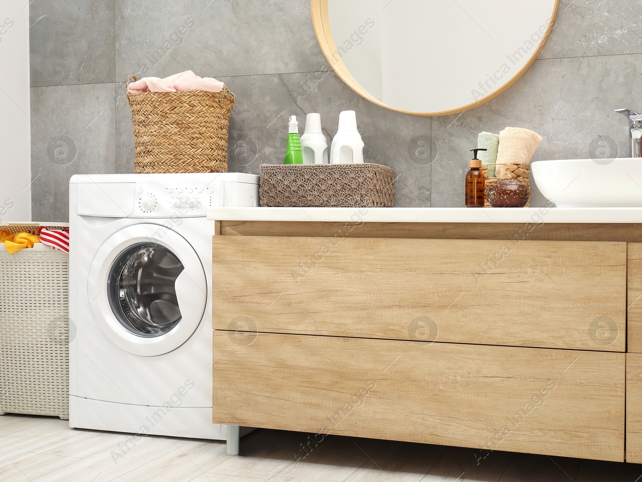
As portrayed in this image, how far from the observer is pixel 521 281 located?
4.85 feet

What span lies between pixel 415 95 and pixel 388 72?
5.3 inches

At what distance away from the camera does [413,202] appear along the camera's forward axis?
2.16 meters

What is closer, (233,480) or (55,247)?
(233,480)

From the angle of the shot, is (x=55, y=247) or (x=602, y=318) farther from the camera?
(x=55, y=247)

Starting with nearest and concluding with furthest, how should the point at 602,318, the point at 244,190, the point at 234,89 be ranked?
the point at 602,318
the point at 244,190
the point at 234,89

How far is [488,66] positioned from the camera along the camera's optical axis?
6.75 feet

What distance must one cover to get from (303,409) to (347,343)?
8.9 inches

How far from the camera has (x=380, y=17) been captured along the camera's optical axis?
217cm

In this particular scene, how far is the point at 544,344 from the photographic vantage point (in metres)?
1.47

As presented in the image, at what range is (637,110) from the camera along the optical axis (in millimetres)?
1953

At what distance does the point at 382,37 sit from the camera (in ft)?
7.13

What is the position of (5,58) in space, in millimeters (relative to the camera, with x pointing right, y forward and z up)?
(-1278, 2471, 736)

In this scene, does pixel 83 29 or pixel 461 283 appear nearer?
pixel 461 283

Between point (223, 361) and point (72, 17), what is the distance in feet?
5.65

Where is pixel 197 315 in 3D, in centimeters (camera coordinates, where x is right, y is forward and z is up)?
(-38, 187, -23)

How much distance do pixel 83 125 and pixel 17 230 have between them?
588mm

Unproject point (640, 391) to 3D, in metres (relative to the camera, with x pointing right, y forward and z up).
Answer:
(0.75, 1.41, -0.35)

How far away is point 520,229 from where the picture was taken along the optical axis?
4.92ft

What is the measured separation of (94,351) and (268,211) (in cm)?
81

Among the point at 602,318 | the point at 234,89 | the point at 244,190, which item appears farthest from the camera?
the point at 234,89

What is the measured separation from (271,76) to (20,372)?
1.42 metres

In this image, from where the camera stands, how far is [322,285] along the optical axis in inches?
64.2
